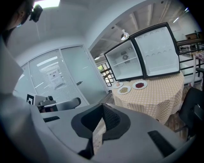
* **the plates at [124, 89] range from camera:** 0.500 metres
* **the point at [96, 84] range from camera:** 1.922 metres
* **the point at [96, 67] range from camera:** 1.960 metres
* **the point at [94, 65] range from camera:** 1.925 metres
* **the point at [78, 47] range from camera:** 1.589 metres
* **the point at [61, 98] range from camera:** 1.077 metres
